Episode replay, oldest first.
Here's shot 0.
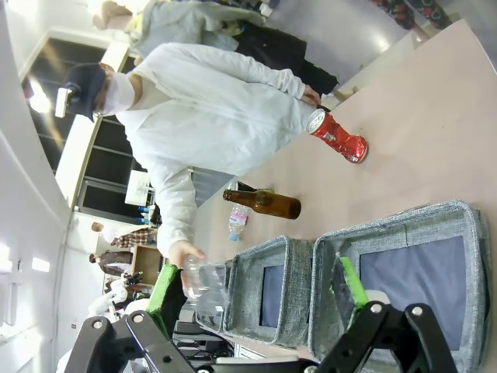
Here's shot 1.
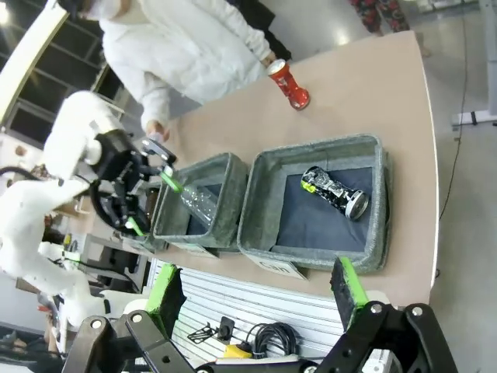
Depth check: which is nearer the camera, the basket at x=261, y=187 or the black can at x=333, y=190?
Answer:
the black can
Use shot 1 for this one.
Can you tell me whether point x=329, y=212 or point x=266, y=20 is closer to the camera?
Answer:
point x=329, y=212
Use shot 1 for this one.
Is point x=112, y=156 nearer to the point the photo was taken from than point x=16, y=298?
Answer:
yes
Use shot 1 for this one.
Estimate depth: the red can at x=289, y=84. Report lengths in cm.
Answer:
roughly 62.2 centimeters
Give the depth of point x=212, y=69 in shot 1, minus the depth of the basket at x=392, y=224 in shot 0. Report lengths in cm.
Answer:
71.3 centimeters
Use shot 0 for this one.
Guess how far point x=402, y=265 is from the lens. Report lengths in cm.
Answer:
roughly 38.2 centimeters
